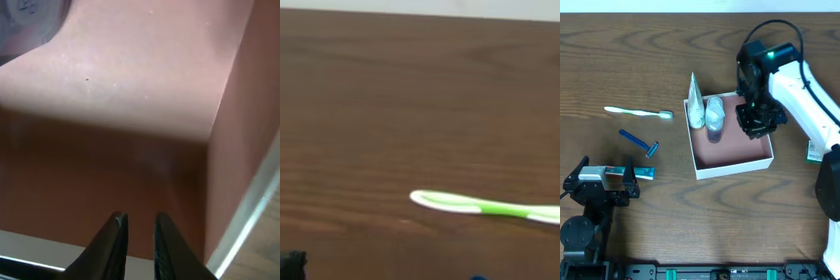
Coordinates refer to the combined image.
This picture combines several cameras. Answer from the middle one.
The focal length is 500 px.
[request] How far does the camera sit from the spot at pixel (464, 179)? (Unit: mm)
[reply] about 372 mm
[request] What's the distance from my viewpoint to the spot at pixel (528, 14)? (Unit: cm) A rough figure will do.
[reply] about 59 cm
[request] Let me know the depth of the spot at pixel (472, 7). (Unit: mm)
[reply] about 597 mm
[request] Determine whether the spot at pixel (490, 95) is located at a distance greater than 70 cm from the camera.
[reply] no
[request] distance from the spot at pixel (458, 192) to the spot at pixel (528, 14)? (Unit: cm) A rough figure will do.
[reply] about 31 cm
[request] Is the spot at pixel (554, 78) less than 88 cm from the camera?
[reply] yes
